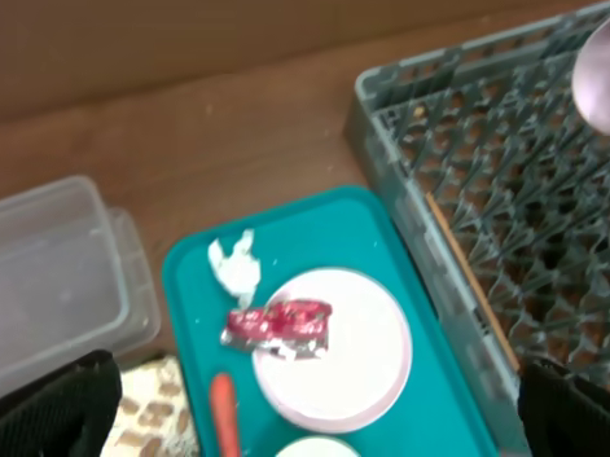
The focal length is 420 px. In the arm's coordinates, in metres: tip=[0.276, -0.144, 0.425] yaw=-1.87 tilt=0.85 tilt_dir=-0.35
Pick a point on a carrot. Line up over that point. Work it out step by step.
Carrot: pixel (223, 392)
Going straight down, the gripper lands at: (299, 392)
Gap right in the picture: about -0.085 m
Gap up in the picture: about -0.001 m
Picture right, in the arm's axes = (cos(yaw), sin(yaw)) = (cos(-1.87), sin(-1.87)) = (-0.295, -0.956)
Picture up, in the arm's axes = (-sin(yaw), cos(yaw)) = (0.956, -0.295)
Move = gap right * picture right + gap up * picture up = -0.085 * (-0.295, -0.956) + (-0.001) * (0.956, -0.295) = (0.024, 0.082) m
New position = tip + move = (0.276, -0.144) + (0.024, 0.082) = (0.300, -0.062) m
Distance to move = sqrt(0.024^2 + 0.082^2) = 0.085 m
Lined up already (within 0.02 m)? 0.085 >= 0.02, so no
